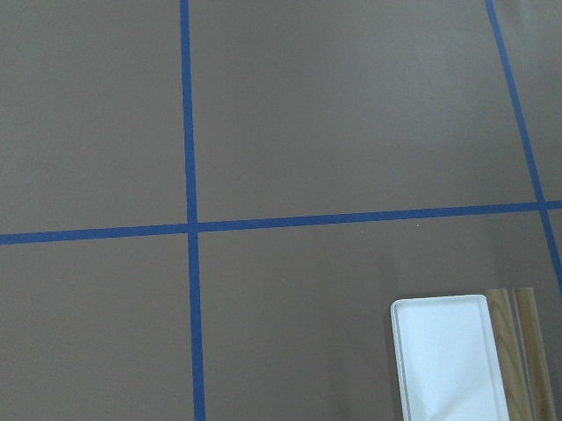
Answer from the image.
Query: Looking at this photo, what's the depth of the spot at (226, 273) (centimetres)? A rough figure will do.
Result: Around 42 centimetres
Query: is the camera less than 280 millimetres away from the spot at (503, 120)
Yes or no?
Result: No
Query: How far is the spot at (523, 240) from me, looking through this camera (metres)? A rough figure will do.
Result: Around 0.46 metres
